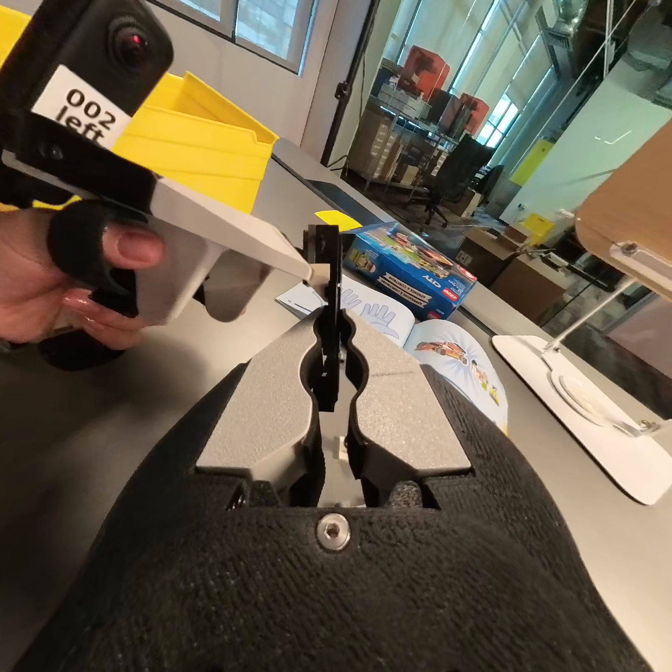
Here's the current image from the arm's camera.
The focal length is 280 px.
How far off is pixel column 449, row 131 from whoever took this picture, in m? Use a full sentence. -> Pixel column 449, row 131 appears at a camera distance of 4.029 meters.
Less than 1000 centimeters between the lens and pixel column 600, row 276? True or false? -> True.
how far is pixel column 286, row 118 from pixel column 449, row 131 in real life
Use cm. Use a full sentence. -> The vector from pixel column 449, row 131 to pixel column 286, row 118 has a length of 245.2 centimeters.
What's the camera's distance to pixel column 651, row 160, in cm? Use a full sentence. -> In this image, the depth of pixel column 651, row 160 is roughly 30.3 centimeters.
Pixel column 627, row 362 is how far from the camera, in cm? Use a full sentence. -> Along the camera's viewing axis, pixel column 627, row 362 is 275.6 centimeters out.
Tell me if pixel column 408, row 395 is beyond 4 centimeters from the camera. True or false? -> True.
